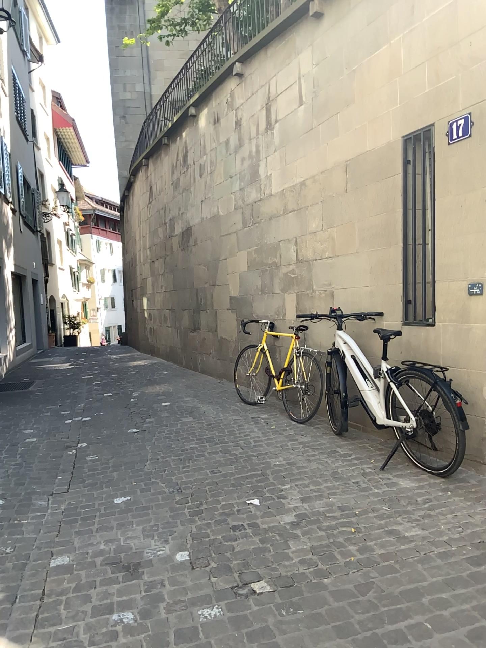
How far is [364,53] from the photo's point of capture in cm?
452

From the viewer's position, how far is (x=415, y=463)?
11.8ft

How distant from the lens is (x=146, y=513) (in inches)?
128

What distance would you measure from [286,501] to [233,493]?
1.24 feet

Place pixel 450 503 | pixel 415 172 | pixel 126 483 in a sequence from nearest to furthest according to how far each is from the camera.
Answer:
pixel 450 503
pixel 126 483
pixel 415 172

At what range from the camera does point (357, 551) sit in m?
2.58

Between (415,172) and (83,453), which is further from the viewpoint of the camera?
(83,453)

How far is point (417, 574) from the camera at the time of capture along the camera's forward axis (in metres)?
2.35

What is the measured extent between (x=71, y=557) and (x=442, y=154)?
3398 mm

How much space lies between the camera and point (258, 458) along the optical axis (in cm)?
415

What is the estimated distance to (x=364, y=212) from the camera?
14.9 ft

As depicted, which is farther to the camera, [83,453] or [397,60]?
[83,453]

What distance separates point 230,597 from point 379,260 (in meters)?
2.92

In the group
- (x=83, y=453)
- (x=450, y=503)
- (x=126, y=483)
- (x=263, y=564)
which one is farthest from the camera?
(x=83, y=453)

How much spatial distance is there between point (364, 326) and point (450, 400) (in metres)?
1.30

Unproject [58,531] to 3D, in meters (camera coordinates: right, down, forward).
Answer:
(-1.07, 1.20, 3.10)

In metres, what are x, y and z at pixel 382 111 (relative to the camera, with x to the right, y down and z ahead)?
(1.09, -1.66, 4.27)

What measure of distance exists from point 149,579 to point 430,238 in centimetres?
290

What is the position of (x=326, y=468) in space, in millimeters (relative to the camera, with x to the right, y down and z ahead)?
(578, 1024, 3791)

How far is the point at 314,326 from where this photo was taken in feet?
16.2

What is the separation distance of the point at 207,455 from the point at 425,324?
77.0 inches

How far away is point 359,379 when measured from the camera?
4145mm
